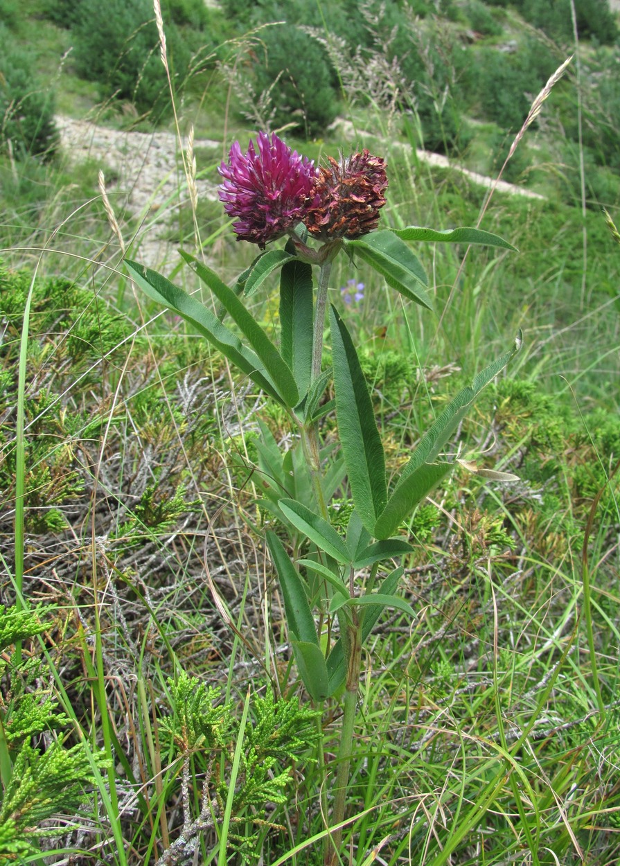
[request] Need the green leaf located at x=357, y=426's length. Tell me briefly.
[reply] The estimated length of the green leaf located at x=357, y=426 is 69mm.
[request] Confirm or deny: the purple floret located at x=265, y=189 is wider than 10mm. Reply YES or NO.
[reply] YES
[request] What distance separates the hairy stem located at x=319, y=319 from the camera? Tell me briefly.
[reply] The depth of the hairy stem located at x=319, y=319 is 304mm.
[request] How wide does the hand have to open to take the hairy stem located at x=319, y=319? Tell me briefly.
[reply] In reality, the hairy stem located at x=319, y=319 is 3mm wide.
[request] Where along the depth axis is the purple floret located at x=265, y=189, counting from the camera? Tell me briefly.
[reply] The purple floret located at x=265, y=189 lies at roughly 296mm from the camera.
